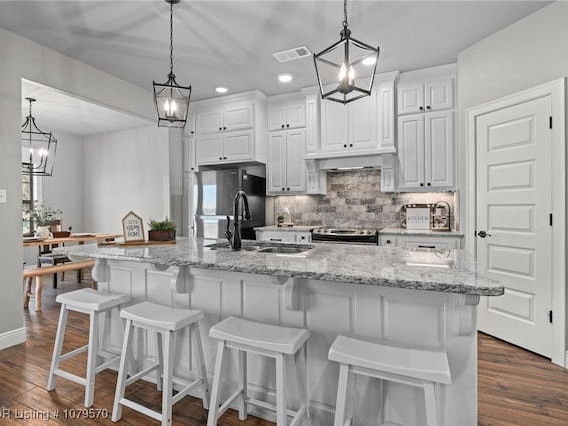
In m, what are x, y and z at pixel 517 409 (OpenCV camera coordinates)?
(1.37, 1.16, 2.00)

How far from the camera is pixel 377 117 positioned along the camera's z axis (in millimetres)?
4009

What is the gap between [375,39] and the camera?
3172 millimetres

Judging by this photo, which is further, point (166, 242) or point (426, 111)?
point (426, 111)

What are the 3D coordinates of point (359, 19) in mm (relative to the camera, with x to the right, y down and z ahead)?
(636, -1637, 2824)

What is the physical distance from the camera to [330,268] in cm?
146

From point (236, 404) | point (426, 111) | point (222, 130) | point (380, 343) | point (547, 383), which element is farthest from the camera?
point (222, 130)

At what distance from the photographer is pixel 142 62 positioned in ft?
11.8

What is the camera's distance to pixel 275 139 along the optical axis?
4.64m

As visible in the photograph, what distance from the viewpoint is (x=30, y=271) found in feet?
12.3

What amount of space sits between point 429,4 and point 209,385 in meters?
3.19

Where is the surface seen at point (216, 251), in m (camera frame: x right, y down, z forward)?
(-0.42, 0.24, 2.05)

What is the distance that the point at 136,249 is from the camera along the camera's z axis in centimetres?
215

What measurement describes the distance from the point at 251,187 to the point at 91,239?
2.45 m

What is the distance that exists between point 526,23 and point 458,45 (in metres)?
0.57

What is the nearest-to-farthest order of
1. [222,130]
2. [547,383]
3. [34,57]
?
[547,383] < [34,57] < [222,130]

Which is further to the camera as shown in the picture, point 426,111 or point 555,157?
point 426,111

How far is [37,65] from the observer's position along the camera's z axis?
309 centimetres

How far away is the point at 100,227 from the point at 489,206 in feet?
21.8

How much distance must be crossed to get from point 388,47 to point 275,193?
2275 mm

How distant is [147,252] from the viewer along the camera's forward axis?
78.3 inches

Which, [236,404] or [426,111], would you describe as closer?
[236,404]

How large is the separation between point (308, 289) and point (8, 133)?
2.98 m
